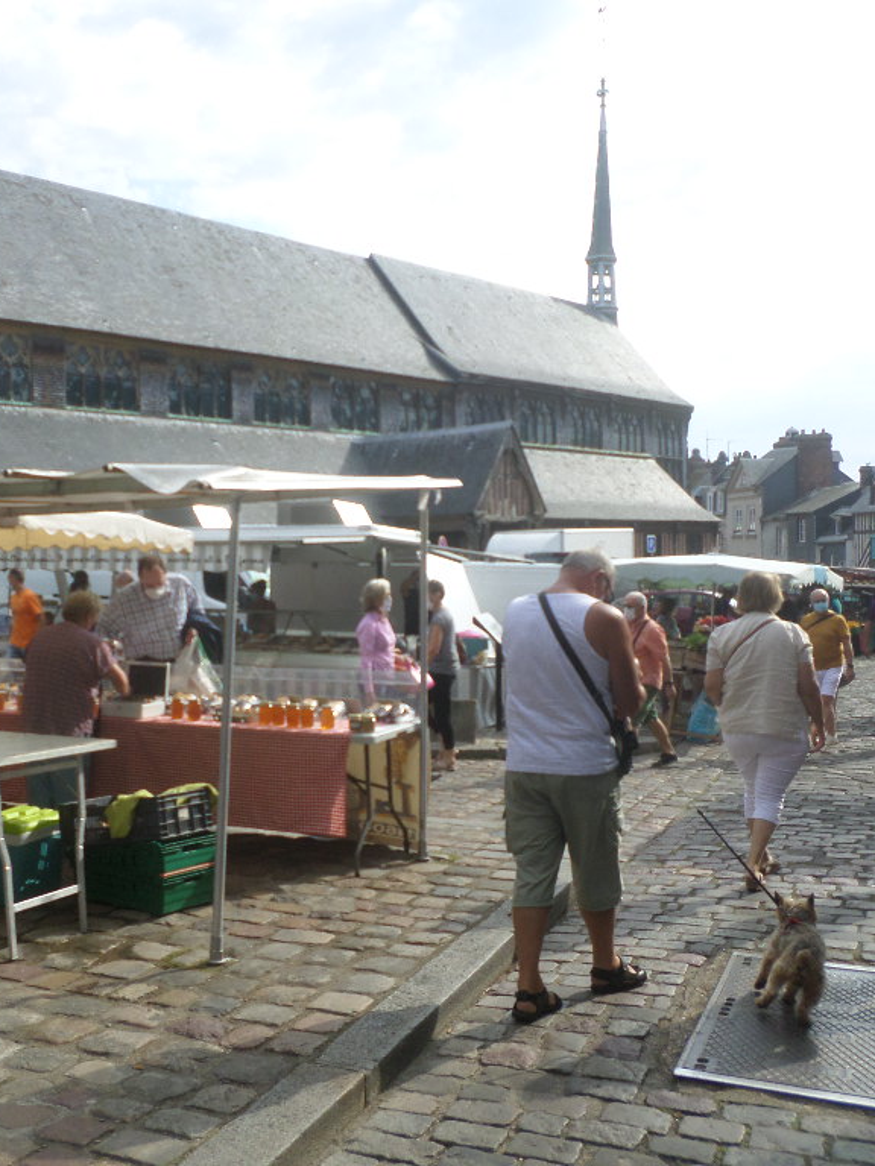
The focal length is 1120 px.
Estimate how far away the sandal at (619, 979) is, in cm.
447.1
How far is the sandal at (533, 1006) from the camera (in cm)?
410.0
